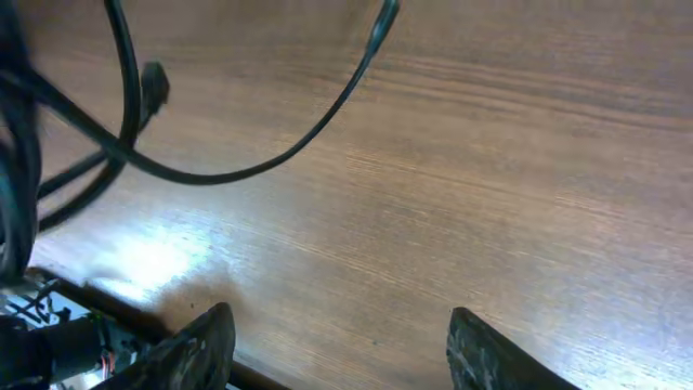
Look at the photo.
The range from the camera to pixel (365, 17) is 0.354 m.
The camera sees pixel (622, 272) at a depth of 0.264 m.
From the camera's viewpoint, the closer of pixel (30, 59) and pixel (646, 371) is pixel (646, 371).
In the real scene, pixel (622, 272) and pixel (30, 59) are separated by 0.821 m, point to point.
